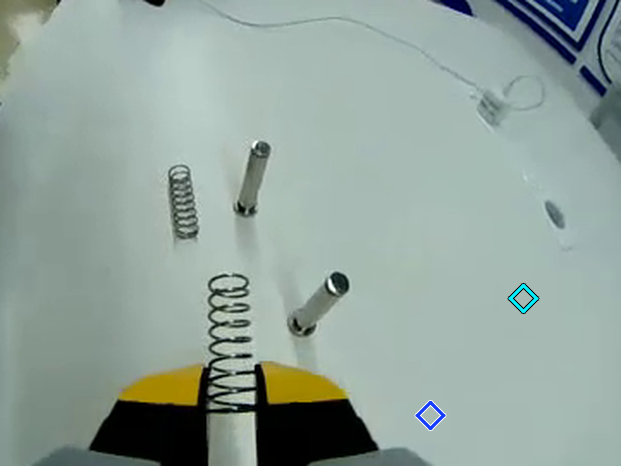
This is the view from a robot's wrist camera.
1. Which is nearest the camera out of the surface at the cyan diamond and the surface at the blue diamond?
the surface at the blue diamond
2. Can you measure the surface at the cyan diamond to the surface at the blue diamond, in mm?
151 millimeters
